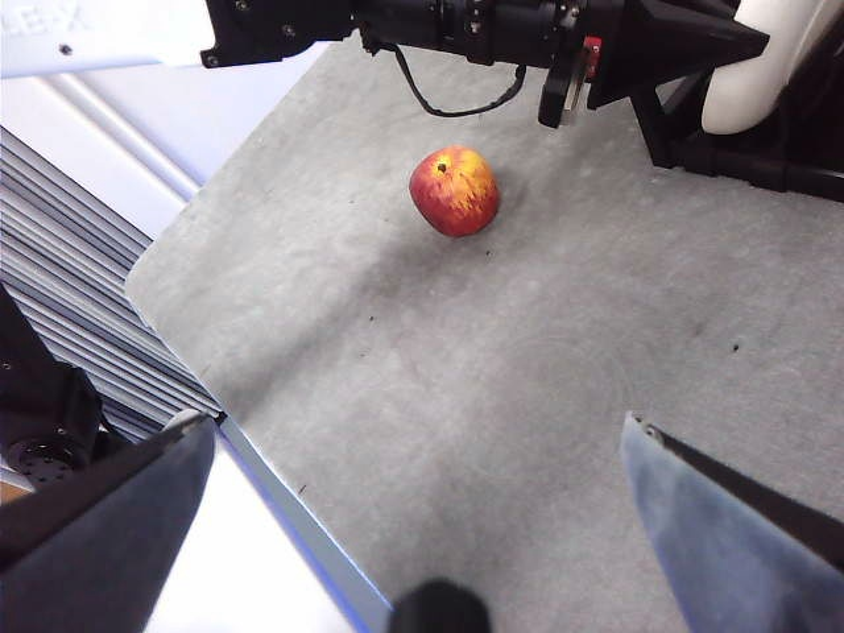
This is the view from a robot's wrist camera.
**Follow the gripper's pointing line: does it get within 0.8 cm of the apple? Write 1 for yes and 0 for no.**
0

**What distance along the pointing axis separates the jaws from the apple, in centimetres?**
37.5

